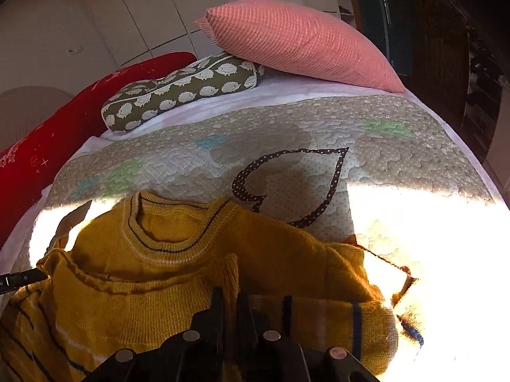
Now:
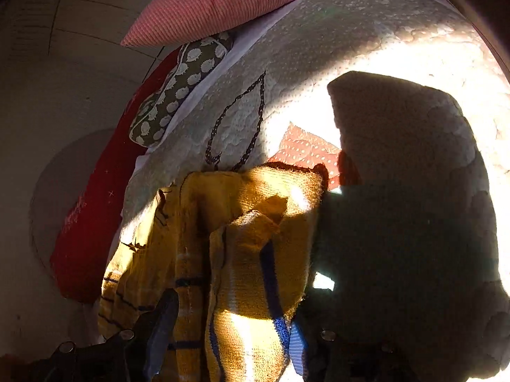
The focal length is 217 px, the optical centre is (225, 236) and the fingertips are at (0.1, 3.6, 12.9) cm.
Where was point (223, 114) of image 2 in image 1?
[275, 155]
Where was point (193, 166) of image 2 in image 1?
[202, 188]
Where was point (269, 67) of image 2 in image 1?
[354, 147]
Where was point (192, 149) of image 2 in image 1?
[204, 167]
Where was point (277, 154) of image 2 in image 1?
[357, 236]
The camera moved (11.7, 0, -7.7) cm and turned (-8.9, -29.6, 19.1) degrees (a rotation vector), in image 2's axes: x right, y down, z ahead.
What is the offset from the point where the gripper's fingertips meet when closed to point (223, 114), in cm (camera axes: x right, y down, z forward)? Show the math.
In image 1: (275, 155)
Lens distortion: large, but it mostly cancels out here
Without the rotation = (275, 155) rotated by (8.9, 29.6, -19.1) degrees = (380, 43)
Shift in x = 380 - 223 = 157 px
Pixels from centre = 380 - 225 = 155 px
Depth = (focal length * move right - pixels from centre * move ahead) / shift = (217 * 11.7 - 155 * (-7.7)) / 157 = (2538.9 - (-1193.5)) / 157 = 3732.4 / 157 = 23.8 cm
Right of the camera ≈ -0.3 cm
Down from the camera ≈ -15.1 cm
From the fingertips = (right, down, depth) - fingertips = (-0.3, -15.1, 23.8) - (0.1, 3.6, 12.9) = (-0.4, -18.7, 10.9) cm
If I closed now, would that point be between the fingertips? no
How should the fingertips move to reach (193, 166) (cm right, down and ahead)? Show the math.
In image 1: (202, 188)
Lens distortion: small
Without the rotation = (202, 188) rotated by (8.9, 29.6, -19.1) degrees = (296, 138)
Shift in x = 296 - 193 = 103 px
Pixels from centre = 296 - 225 = 71 px
Depth = (focal length * move right - pixels from centre * move ahead) / shift = (217 * 11.7 - 71 * (-7.7)) / 103 = (2538.9 - (-546.7)) / 103 = 3085.6 / 103 = 30.0 cm
Right of the camera ≈ -4.7 cm
Down from the camera ≈ -10.0 cm
From the fingertips = (right, down, depth) - fingertips = (-4.7, -10.0, 30.0) - (0.1, 3.6, 12.9) = (-4.8, -13.6, 17.1) cm
If I closed now, would that point be between the fingertips? no
